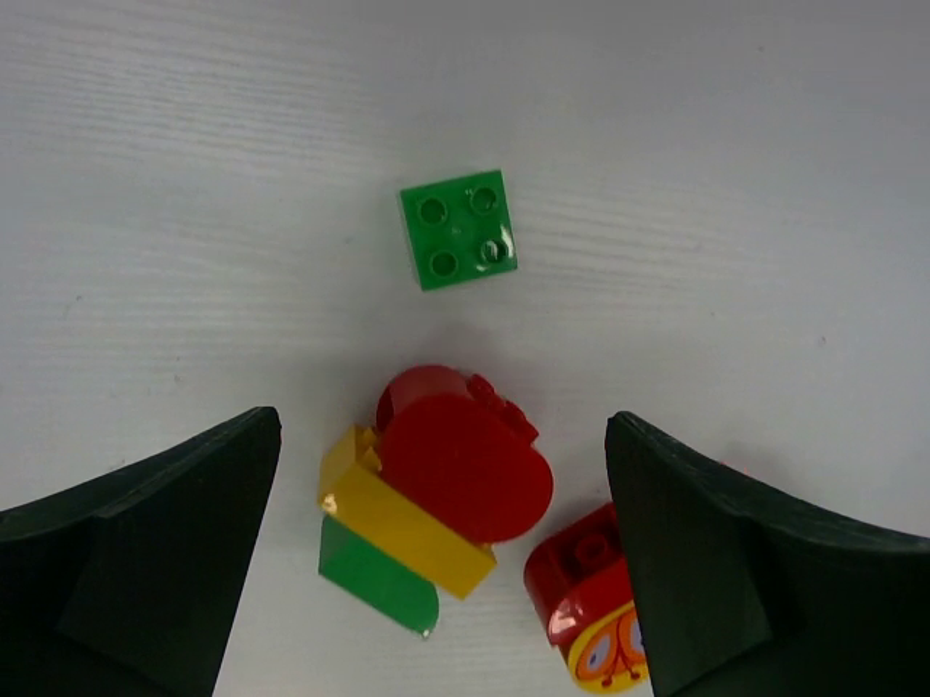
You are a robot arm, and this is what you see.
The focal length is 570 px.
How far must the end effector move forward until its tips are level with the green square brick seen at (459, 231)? 54mm.
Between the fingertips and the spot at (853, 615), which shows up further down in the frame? The spot at (853, 615).
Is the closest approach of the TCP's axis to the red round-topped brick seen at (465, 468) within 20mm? No.
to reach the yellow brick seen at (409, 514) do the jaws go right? No.
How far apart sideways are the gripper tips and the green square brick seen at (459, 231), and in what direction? 5mm right.
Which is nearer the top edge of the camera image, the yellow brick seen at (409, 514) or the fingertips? The fingertips.
